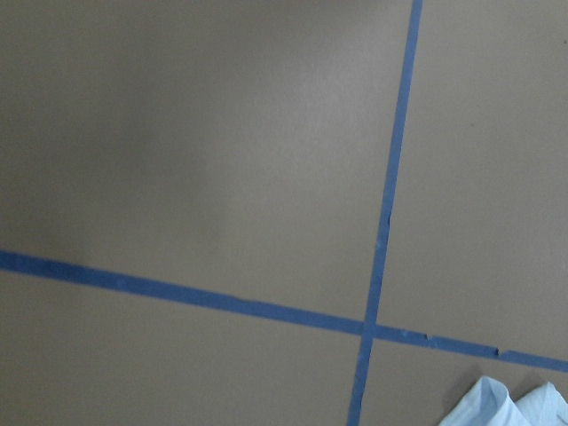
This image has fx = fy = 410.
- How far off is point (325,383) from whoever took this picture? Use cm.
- about 26.6 centimeters
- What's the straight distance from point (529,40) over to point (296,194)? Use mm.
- about 294 millimeters
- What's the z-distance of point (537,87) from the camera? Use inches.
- about 15.0 inches
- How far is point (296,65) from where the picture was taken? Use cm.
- about 28.7 centimeters
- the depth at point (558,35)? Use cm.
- about 40.8 centimeters
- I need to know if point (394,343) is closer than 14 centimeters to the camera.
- no
